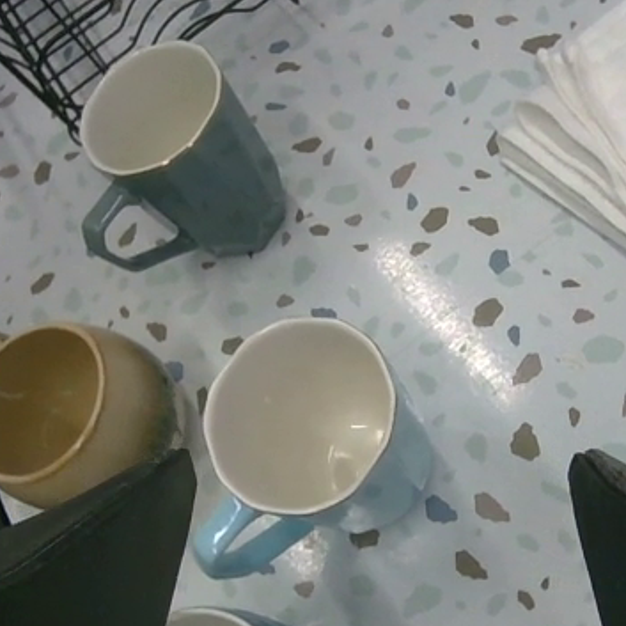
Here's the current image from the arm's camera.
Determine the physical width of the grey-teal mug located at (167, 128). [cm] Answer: 9 centimeters
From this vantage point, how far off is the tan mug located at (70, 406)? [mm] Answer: 403 millimeters
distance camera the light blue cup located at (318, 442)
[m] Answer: 0.36 meters
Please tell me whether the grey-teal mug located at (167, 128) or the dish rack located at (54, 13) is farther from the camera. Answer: The dish rack
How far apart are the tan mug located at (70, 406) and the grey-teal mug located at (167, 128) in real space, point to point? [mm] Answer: 169 millimeters
